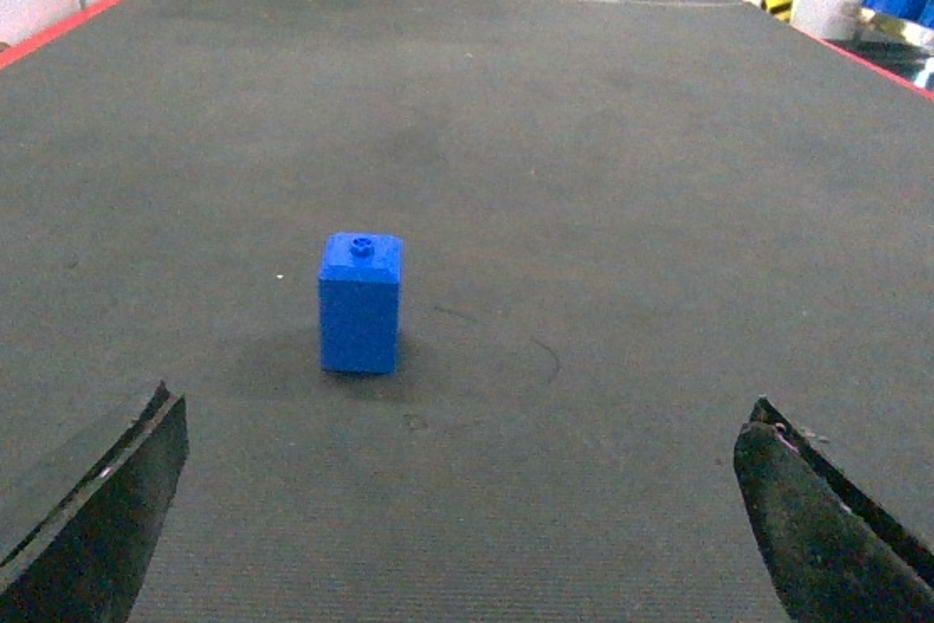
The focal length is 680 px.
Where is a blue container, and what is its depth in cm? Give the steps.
Position in the image: (360, 262)
Edge pixels: (356, 371), (362, 234)
Size in the image = √((362 - 356)² + (371 - 234)²) = 137 px
Real size ≈ 8.1 cm
Depth = focal length · real size / size in the image = 680 · 8.1 / 137 = 40.2 cm
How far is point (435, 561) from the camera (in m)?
0.301
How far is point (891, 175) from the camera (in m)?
0.699
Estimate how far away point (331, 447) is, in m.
0.352
